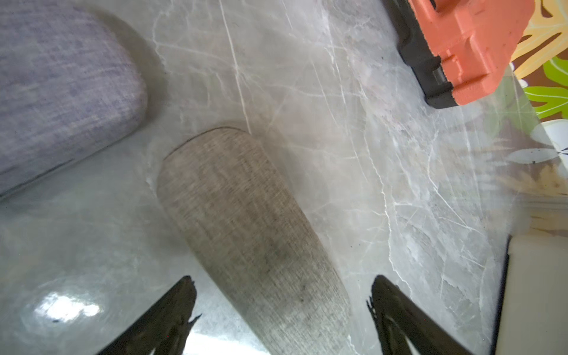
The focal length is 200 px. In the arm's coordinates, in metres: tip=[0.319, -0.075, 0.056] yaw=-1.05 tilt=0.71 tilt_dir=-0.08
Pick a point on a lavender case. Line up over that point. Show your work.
Lavender case: at (61, 92)
Where the gripper would land: (262, 268)
Error right in the picture ≈ -0.088 m
Error up in the picture ≈ 0.078 m
Picture right, in the arm's axes = (cos(yaw), sin(yaw)) = (cos(-1.05), sin(-1.05)) = (0.498, -0.867)
Picture up, in the arm's axes = (-sin(yaw), cos(yaw)) = (0.867, 0.498)
Move = error right × picture right + error up × picture up = -0.088 × (0.498, -0.867) + 0.078 × (0.867, 0.498) = (0.024, 0.115) m
Target = tip + move = (0.319, -0.075) + (0.024, 0.115) = (0.343, 0.040) m
Length of the move = √(0.024² + 0.115²) = 0.117 m
Lined up to begin with (within 0.02 m)? 0.117 ≥ 0.02, so no
